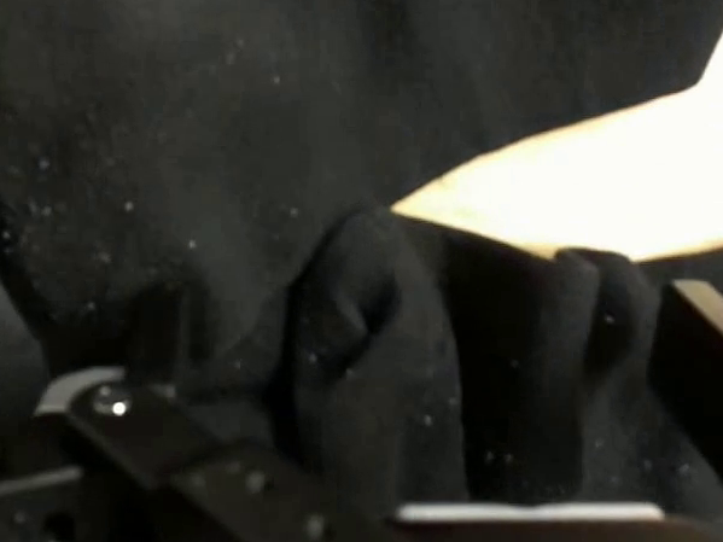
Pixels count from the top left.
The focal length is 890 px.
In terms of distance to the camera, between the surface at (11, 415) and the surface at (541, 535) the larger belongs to the surface at (11, 415).
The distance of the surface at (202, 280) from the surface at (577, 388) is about 0.078 metres.
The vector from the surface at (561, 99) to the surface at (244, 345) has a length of 0.080 metres.
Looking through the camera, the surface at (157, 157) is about 0.160 metres away.
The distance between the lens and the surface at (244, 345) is 0.173 metres.
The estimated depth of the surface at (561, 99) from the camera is 0.181 metres.
